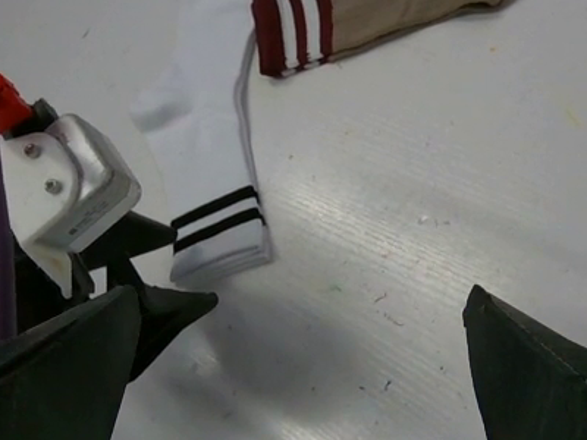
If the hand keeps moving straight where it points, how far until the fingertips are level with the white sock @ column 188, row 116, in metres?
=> Roughly 0.284 m ahead of the tips.
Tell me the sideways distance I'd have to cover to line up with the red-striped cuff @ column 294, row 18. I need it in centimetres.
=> From here, 1.6 cm left.
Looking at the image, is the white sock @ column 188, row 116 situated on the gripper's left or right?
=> I'd say left.
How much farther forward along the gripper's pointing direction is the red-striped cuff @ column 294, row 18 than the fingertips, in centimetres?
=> It's 32.1 cm.
